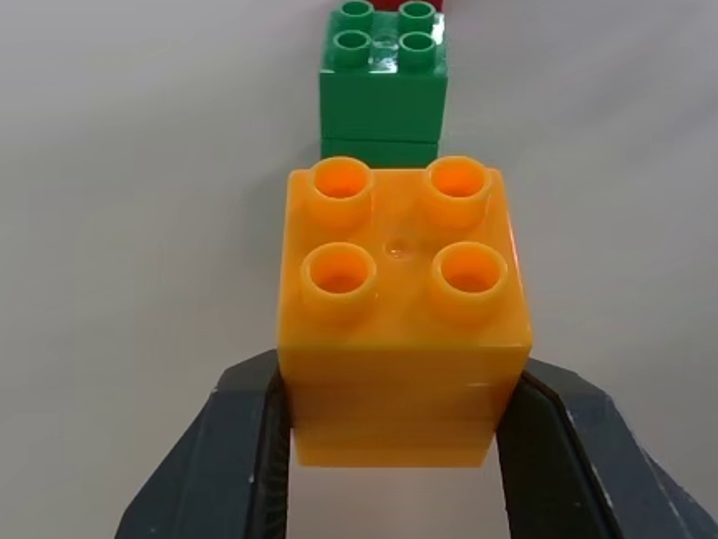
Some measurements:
Input: From this vantage point, how far off is the green cube near x=385, y=80? Roughly is fine.
Output: 171 millimetres
Input: What's the grasp width for the orange-yellow cube near x=402, y=312? Roughly is fine.
Output: 32 millimetres
Input: Quick one: depth of the orange-yellow cube near x=402, y=312? Roughly is fine.
Output: 85 millimetres
